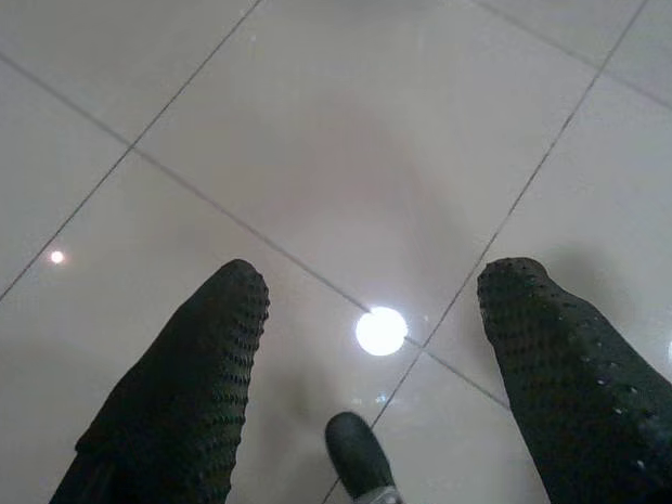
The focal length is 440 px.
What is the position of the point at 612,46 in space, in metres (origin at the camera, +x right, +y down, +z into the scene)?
(0.501, -0.373, 0.790)

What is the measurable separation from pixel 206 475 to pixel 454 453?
2.015 feet

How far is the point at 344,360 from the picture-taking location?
0.638 metres

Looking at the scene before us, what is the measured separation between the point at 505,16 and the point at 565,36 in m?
0.114

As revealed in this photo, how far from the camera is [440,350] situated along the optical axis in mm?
633

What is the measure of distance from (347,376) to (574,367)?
592 millimetres

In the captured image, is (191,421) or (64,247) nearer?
(191,421)

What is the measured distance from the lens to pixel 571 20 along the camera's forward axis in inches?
31.88

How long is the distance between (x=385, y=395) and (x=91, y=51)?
0.822 meters

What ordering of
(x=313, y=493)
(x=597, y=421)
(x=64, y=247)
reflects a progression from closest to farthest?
1. (x=597, y=421)
2. (x=313, y=493)
3. (x=64, y=247)

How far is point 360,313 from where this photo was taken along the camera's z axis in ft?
2.156

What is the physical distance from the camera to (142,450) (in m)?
0.058

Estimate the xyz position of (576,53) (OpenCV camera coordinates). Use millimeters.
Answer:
(434, -359, 790)

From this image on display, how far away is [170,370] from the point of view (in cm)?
6.6

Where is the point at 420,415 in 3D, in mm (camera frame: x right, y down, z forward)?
(117, 228, 613)

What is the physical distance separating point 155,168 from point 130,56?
25.5 cm

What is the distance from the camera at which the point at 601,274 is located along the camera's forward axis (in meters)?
0.674

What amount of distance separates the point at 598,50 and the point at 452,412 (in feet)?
2.258

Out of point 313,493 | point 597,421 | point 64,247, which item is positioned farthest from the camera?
point 64,247

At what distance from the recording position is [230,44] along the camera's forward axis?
2.692 ft

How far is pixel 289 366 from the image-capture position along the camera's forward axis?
25.21 inches

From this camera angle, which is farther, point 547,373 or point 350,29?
point 350,29
